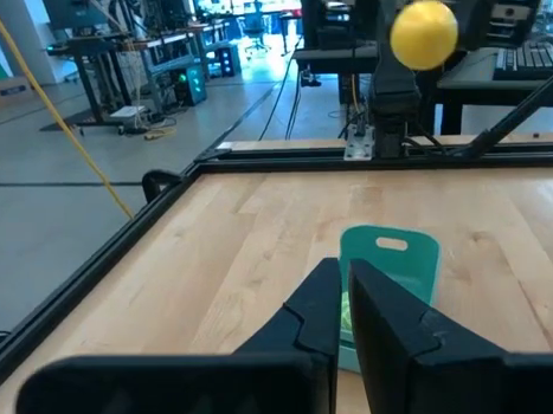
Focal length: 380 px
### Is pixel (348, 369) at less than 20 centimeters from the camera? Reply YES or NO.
NO

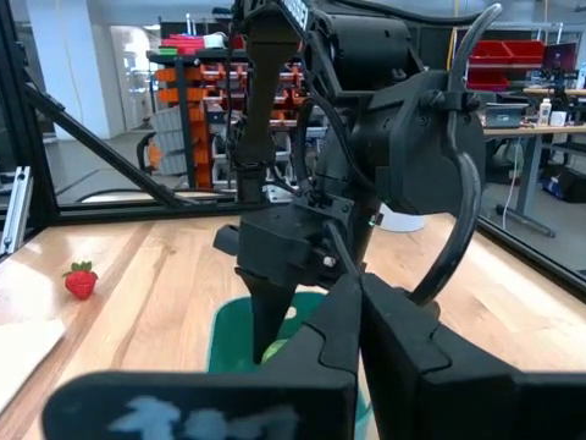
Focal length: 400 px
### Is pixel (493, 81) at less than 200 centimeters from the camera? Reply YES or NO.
NO

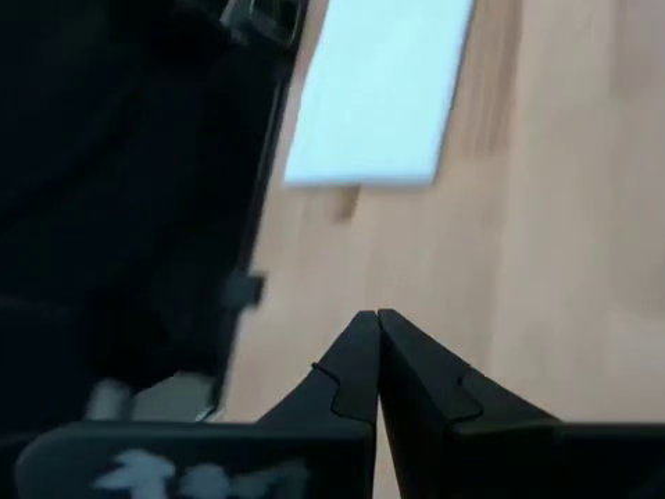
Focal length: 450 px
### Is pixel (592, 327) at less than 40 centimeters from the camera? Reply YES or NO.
YES

